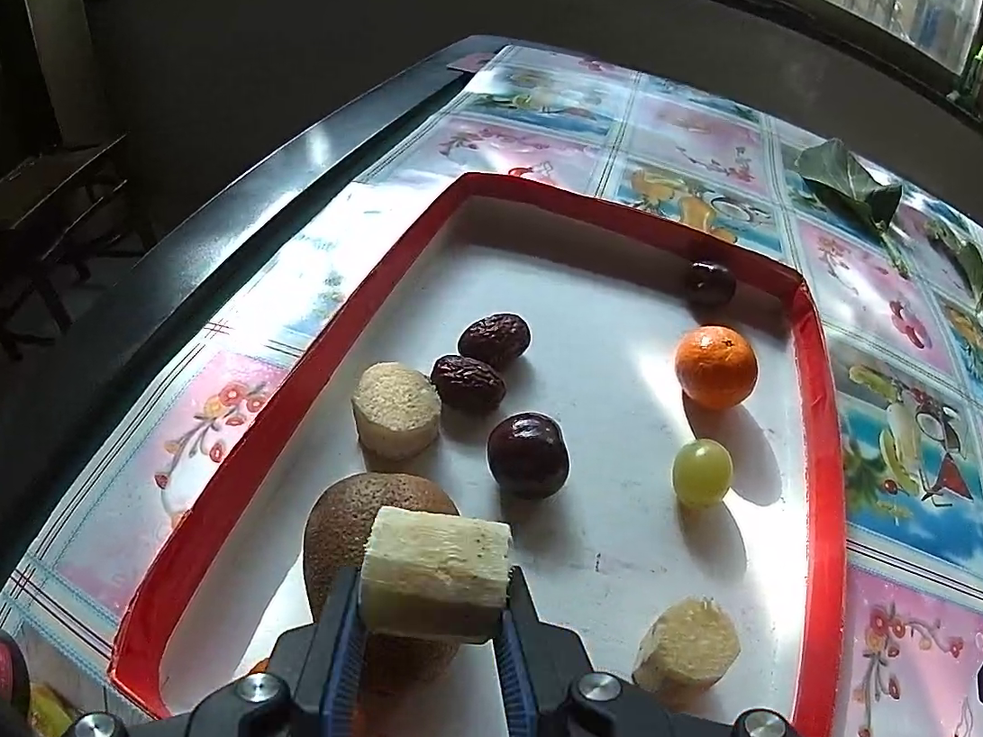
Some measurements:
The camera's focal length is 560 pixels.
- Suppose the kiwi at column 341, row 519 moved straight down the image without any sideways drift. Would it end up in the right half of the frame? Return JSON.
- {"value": "no"}
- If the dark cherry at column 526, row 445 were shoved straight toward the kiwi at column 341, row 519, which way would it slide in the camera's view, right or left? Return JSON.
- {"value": "left"}
